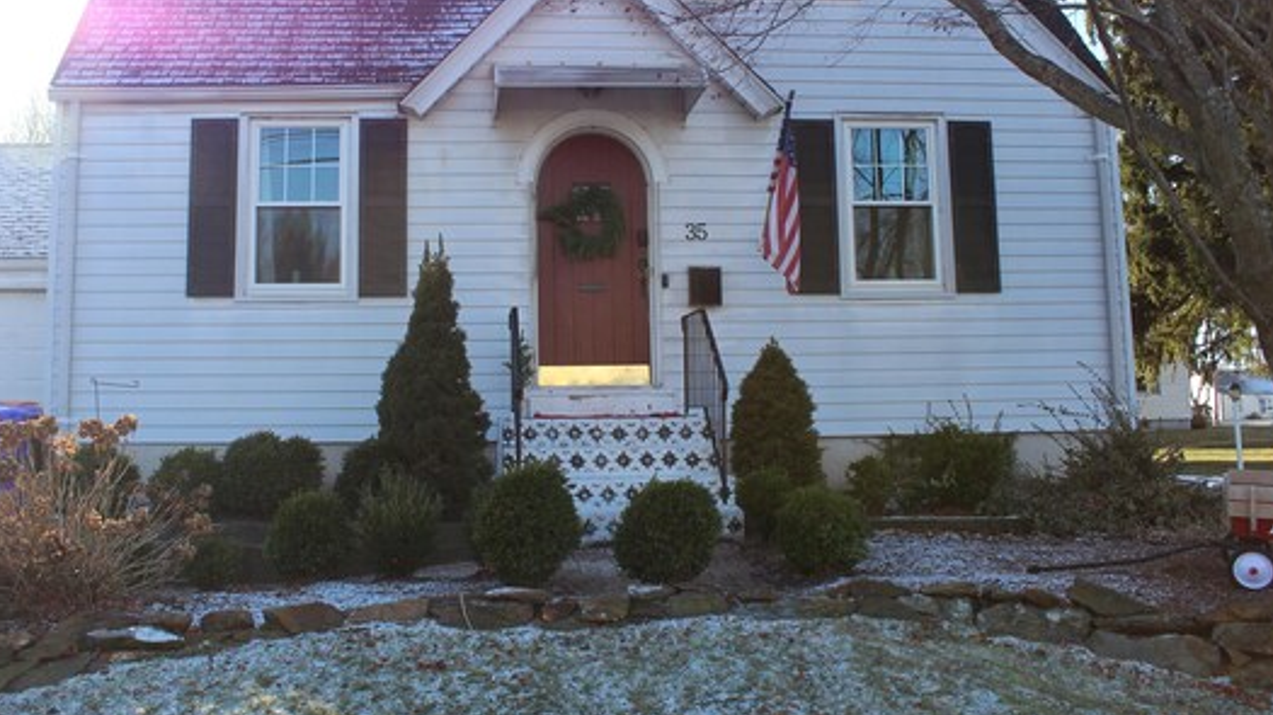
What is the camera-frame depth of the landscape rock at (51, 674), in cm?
536.3
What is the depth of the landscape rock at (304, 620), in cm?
574.6
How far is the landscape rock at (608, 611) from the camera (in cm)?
585.5
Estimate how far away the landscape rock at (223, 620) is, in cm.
575.0
